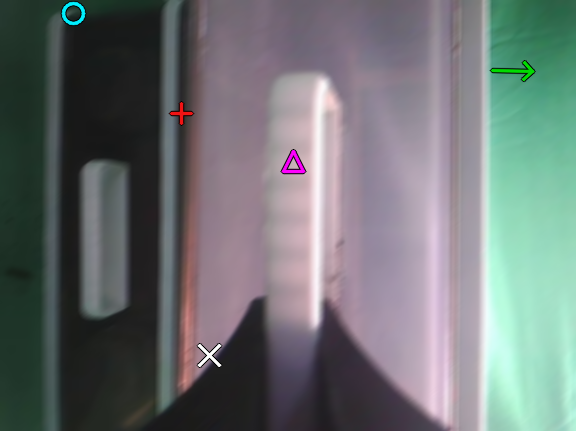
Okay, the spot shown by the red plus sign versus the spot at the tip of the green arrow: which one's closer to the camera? The spot shown by the red plus sign.
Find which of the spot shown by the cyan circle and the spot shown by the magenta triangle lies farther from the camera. The spot shown by the cyan circle.
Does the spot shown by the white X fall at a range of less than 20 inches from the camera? Yes.
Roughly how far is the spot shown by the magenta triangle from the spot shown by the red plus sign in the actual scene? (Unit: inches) 9.1 inches.
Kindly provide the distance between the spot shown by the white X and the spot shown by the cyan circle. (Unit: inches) 10.6 inches.
